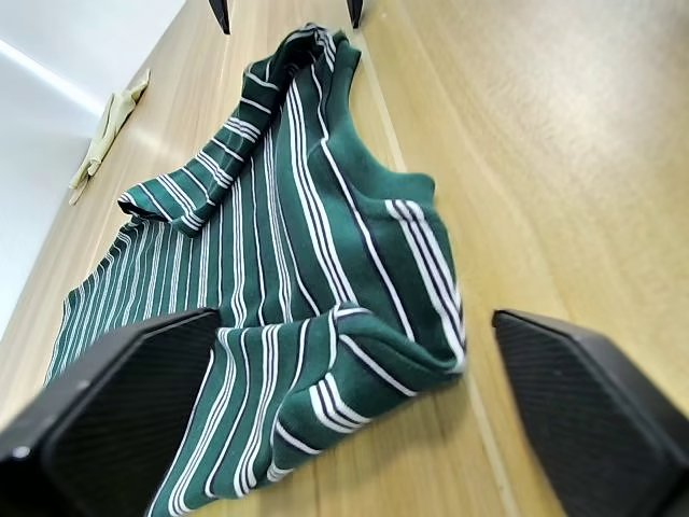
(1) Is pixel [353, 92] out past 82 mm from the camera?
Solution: yes
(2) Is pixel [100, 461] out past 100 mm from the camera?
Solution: no
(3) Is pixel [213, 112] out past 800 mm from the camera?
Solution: no
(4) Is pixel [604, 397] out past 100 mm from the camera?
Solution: no
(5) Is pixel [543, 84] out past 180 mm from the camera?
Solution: no
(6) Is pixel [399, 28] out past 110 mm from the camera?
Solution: yes
